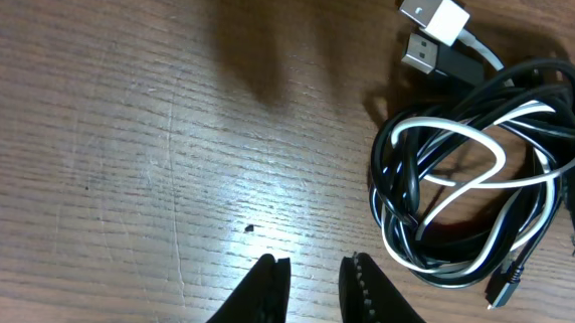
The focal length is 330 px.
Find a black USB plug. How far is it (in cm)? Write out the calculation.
Pixel: (428, 55)
Edge pixels: (406, 48), (483, 76)
Apparent span = √((483 - 406)² + (76 - 48)²) = 82 px
True span ≈ 3.3 cm
Depth = focal length · true span / apparent span = 330 · 3.3 / 82 = 13.3 cm
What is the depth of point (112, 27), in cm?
11.0
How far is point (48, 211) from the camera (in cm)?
13.2
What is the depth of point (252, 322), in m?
0.062
